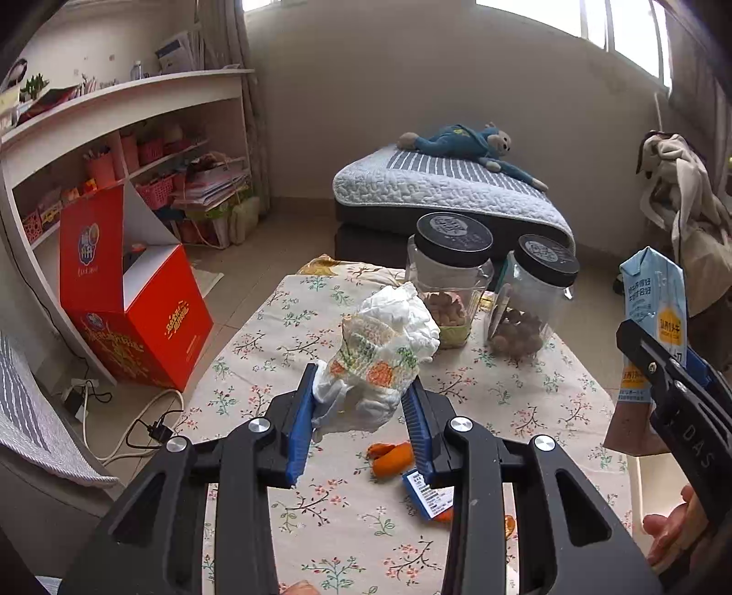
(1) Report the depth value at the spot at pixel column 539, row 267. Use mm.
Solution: 278
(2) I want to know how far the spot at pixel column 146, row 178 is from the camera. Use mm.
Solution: 857
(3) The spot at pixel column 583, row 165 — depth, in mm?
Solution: 814
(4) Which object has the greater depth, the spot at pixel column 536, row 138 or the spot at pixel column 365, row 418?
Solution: spot at pixel column 536, row 138
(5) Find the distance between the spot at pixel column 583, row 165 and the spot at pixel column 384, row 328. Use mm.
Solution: 1323
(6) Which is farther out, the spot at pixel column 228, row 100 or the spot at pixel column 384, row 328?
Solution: spot at pixel column 228, row 100
